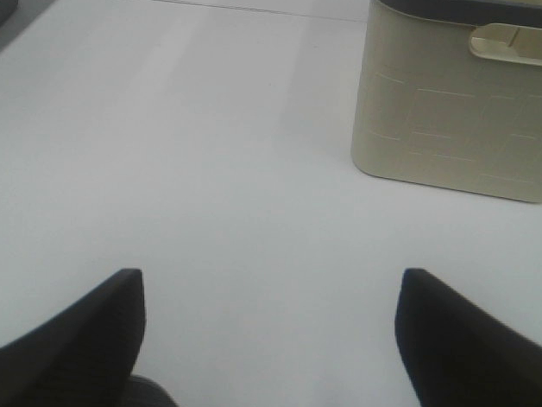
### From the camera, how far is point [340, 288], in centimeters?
38.7

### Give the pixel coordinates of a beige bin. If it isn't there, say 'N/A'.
[443, 125]

